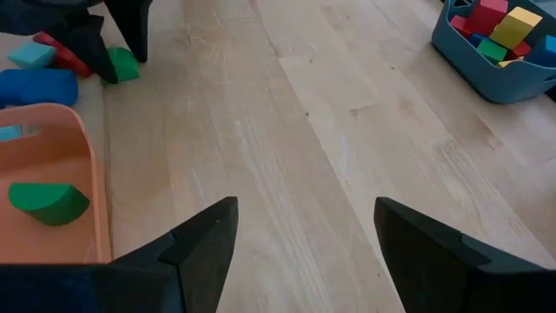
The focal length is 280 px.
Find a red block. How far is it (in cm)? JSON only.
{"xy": [479, 20], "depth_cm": 33.0}
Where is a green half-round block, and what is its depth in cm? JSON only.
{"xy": [53, 203], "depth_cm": 18.8}
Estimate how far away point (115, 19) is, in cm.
28.6
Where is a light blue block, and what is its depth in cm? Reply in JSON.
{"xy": [31, 56], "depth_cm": 27.6}
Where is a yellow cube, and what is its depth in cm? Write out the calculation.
Location: (522, 20)
Opposite edges: (504, 17), (525, 36)
Apparent size = sqrt((525 - 504)^2 + (36 - 17)^2) = 28 px
True size ≈ 3.1 cm
Distance from the camera = focal length * true size / apparent size = 280 * 3.1 / 28 = 31.0 cm
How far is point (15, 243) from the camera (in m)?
0.20
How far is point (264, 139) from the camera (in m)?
0.27
